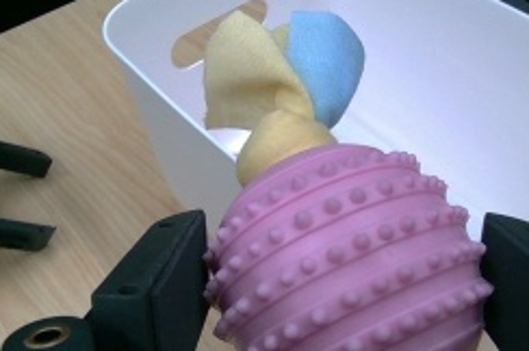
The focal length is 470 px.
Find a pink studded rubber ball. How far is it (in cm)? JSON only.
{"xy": [347, 289], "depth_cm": 7.7}
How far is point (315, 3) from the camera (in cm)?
35.4
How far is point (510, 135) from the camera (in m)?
0.30
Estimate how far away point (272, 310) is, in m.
0.08
